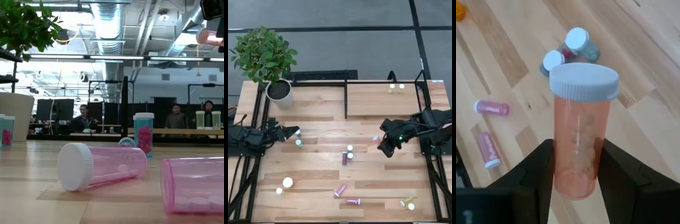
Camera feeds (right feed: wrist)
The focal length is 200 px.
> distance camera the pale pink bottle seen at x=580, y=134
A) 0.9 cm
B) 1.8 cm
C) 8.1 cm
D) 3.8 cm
C
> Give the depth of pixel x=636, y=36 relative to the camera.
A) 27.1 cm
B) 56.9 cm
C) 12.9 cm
A
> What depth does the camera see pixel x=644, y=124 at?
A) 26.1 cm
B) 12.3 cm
A
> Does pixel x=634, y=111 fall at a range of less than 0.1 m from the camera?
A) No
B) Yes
A
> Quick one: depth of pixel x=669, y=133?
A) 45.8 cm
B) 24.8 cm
B
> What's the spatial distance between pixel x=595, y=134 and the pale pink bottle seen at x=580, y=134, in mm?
7 mm
